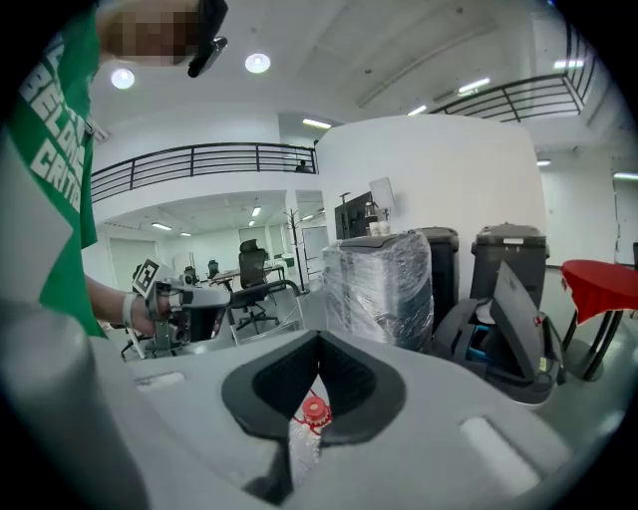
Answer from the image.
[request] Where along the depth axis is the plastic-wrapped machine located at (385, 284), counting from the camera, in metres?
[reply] That's 0.685 m.
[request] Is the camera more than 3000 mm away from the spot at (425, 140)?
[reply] No.
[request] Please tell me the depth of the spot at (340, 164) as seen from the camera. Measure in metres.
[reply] Maybe 2.872 m.
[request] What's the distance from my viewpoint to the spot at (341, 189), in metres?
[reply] It's roughly 2.998 m from the lens.
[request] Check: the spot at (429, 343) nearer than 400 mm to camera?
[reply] No.
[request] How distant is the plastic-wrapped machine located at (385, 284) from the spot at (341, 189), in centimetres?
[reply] Roughly 278.9 cm.
